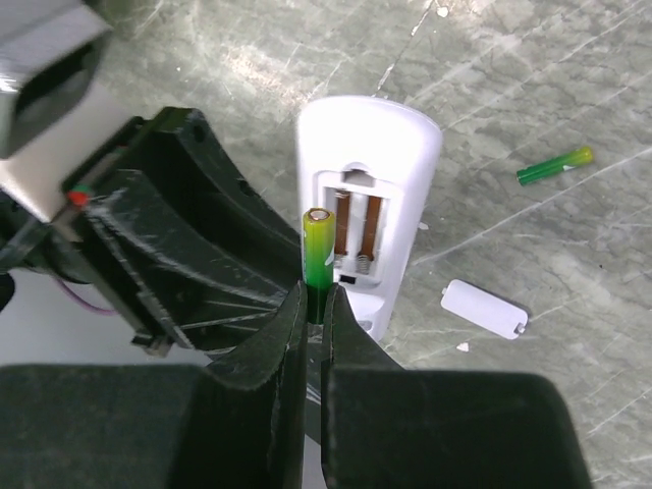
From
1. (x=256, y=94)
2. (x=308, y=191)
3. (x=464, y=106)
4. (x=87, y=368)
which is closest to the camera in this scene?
(x=87, y=368)

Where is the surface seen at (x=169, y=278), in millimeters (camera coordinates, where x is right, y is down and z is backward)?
(-70, 16, -171)

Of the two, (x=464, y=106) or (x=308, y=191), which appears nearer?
(x=308, y=191)

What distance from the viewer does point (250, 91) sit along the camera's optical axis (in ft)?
1.023

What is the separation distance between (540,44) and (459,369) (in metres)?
0.240

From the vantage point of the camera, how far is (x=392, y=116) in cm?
11.7

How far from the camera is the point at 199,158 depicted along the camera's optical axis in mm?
169

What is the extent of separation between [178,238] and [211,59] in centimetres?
21.7

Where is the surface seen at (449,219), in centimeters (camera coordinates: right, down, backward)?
(8.5, -1.7, -29.3)

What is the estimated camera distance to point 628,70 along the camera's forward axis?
230 mm

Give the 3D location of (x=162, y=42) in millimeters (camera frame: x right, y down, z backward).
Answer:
(-139, -163, -323)

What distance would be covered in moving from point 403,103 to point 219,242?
0.537ft

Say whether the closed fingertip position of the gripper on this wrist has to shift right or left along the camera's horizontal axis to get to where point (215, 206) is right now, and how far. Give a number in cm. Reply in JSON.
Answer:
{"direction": "left", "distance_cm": 4.8}

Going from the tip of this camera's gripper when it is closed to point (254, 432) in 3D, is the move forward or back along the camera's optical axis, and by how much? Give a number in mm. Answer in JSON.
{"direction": "back", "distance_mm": 97}

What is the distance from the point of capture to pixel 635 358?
28.2 cm

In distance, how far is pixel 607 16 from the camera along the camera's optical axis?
0.225 meters

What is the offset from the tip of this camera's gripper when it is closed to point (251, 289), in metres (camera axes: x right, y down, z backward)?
(-0.030, 0.002, -0.021)

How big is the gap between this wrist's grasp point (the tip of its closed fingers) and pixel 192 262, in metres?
0.052

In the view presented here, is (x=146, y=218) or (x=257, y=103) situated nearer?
(x=146, y=218)

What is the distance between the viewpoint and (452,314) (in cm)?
31.7

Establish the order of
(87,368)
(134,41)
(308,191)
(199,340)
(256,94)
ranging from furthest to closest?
(134,41)
(256,94)
(199,340)
(308,191)
(87,368)

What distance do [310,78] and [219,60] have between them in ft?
0.256

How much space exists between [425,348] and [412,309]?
0.125ft

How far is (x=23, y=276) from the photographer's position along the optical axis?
0.490m

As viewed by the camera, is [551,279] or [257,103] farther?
[257,103]

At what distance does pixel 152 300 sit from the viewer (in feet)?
0.554
